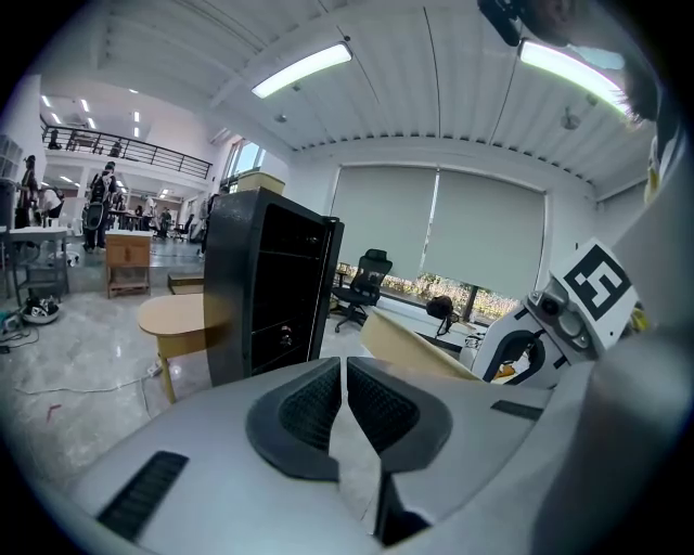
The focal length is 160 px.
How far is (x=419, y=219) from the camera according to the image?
6.311 ft

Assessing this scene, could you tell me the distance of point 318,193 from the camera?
2.411 meters

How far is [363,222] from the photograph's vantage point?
2196 mm

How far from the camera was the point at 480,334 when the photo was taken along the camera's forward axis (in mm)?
1356

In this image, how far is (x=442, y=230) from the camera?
1.830 meters

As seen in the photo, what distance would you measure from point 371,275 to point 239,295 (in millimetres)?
1726

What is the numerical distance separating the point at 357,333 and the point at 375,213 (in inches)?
62.89

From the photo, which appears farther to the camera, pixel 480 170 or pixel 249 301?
pixel 480 170

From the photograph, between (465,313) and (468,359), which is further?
(465,313)

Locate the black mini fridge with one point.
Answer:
(265, 292)

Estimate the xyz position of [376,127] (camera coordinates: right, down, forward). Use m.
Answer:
(0.384, -1.935, 1.658)

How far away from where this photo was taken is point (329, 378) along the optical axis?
8.7 cm

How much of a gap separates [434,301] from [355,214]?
156.9cm

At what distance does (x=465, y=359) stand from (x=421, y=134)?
2.622 meters

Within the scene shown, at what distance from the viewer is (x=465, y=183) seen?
1672 millimetres

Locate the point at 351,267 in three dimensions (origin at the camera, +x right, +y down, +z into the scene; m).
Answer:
(0.069, -0.139, 2.291)

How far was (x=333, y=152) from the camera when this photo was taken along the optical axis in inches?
86.77

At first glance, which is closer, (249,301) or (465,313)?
(249,301)
